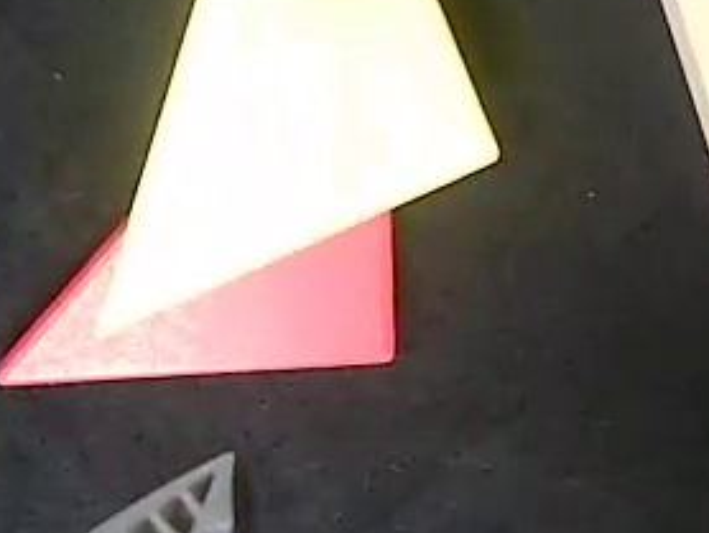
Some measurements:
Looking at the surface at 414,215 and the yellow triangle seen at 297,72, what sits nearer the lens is the yellow triangle seen at 297,72.
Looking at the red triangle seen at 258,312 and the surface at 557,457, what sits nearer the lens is the red triangle seen at 258,312.
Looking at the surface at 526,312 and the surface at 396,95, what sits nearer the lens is the surface at 396,95.
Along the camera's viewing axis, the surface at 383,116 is 0.167 m out.
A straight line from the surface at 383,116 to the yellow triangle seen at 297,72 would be 0.014 m long.
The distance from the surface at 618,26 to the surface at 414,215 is 0.043 m.
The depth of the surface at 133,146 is 0.181 m.
